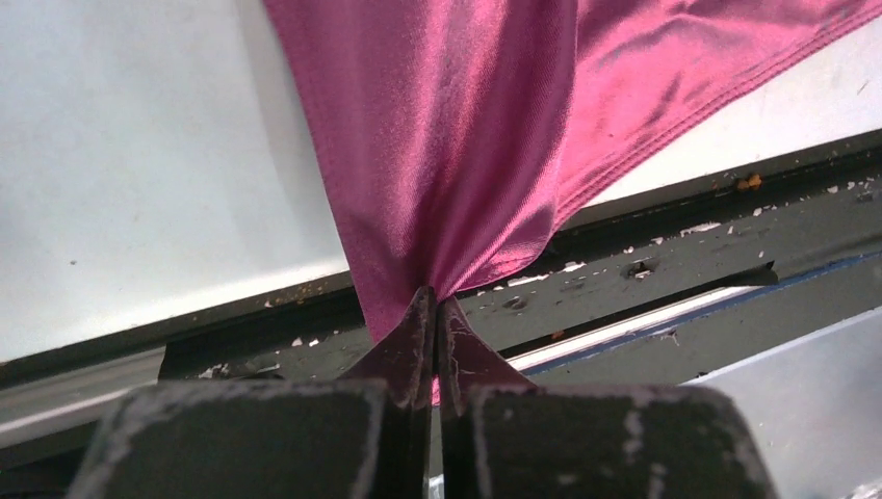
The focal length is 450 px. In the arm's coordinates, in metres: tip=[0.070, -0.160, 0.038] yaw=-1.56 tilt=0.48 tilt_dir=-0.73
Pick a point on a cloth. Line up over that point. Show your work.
Cloth: pixel (458, 135)
Spot straight below the gripper: (424, 280)
Gap right in the image ≈ 0.018 m
Gap up in the image ≈ 0.049 m
Image right, in the arm's axes = (cos(yaw), sin(yaw)) = (cos(-1.56), sin(-1.56)) = (0.011, -1.000)
Image up, in the arm's axes = (-sin(yaw), cos(yaw)) = (1.000, 0.011)
Move = gap right × image right + gap up × image up = 0.018 × (0.011, -1.000) + 0.049 × (1.000, 0.011) = (0.049, -0.017) m
Goal = tip + move = (0.070, -0.160) + (0.049, -0.017) = (0.119, -0.177) m
Length of the move = √(0.049² + (-0.017)²) = 0.052 m
Already lined up (within 0.02 m)? 0.052 ≥ 0.02, so no
